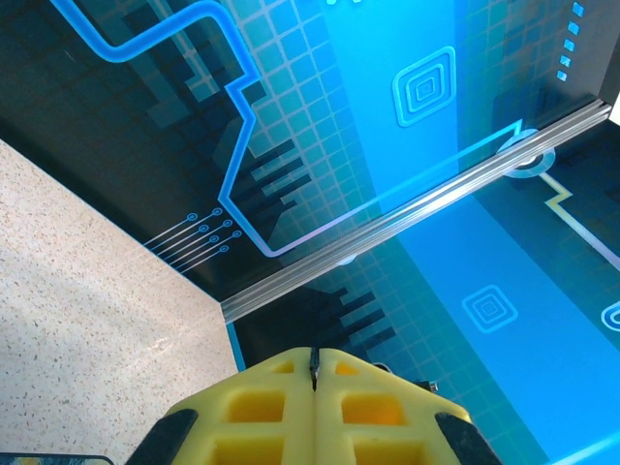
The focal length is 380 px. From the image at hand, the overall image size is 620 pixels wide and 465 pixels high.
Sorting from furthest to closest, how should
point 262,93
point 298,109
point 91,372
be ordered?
point 298,109 > point 262,93 > point 91,372

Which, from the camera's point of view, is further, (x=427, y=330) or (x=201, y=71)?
(x=427, y=330)

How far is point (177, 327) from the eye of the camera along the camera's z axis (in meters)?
0.586

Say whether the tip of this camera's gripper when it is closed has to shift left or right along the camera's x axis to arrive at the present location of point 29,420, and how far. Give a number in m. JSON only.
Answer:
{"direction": "left", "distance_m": 0.218}

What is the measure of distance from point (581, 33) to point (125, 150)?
31.93 inches

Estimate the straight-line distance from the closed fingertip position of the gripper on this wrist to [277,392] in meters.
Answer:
0.024

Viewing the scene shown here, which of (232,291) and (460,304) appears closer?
(460,304)

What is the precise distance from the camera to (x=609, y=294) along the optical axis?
644mm

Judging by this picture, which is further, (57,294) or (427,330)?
(427,330)

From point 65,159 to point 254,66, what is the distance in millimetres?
280

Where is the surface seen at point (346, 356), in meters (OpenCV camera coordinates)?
(0.008, 0.028, 0.084)

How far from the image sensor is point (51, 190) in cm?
46.0

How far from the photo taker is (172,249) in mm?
686

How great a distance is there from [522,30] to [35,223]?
76.8 cm

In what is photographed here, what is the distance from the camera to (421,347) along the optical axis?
0.704 metres

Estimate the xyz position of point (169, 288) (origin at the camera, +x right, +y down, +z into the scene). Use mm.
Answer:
(-235, 94, 627)

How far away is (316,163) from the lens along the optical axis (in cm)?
66.9

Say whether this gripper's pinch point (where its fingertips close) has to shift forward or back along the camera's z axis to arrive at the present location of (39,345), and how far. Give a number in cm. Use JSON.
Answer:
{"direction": "forward", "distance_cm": 23.8}

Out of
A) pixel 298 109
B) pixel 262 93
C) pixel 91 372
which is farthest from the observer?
pixel 298 109

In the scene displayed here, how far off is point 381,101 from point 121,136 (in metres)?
0.400

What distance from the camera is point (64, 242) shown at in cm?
43.4

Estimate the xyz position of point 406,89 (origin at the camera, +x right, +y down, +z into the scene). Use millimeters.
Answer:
(161, -238, 628)

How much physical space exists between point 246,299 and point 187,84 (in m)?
0.504

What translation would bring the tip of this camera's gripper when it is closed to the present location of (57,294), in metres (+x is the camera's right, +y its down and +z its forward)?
(-0.260, 0.029, 0.290)

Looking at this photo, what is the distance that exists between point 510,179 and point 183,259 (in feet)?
2.329

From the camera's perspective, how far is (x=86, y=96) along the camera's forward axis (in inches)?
17.71

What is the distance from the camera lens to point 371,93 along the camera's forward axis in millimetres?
607
